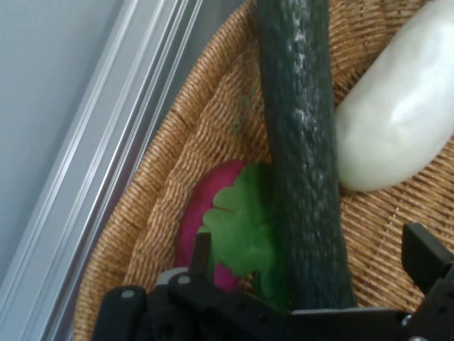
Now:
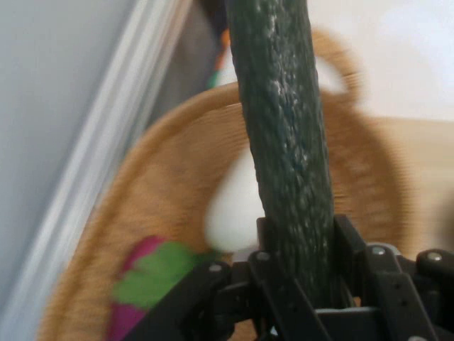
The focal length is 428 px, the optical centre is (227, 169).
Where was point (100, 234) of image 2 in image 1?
[171, 153]
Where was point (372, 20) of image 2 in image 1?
out of view
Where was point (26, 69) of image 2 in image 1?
out of view
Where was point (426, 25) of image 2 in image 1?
out of view
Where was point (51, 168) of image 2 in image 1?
[78, 66]
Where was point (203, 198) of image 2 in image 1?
hidden
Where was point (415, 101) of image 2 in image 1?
out of view
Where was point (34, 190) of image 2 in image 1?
[56, 93]
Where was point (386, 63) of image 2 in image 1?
out of view
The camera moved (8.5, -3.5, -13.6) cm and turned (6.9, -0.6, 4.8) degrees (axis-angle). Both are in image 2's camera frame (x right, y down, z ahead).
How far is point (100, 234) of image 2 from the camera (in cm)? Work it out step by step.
Match in image 1: (171, 153)
Lens distortion: small
With the camera's turn undone = (171, 153) rotated by (-6.9, 0.6, -4.8) degrees = (176, 209)
Shift in x = 176 - 100 = 76 px
Pixels from centre = 176 - 227 = -51 px
Depth = (focal length * move right - pixels from centre * move ahead) / shift = (428 * 8.5 - (-51) * (-13.6)) / 76 = (3638 - 693.6) / 76 = 2944.4 / 76 = 38.7 cm
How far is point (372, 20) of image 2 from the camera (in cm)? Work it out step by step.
Match in image 1: out of view, so can't triangulate
Depth ~ 51.2 cm
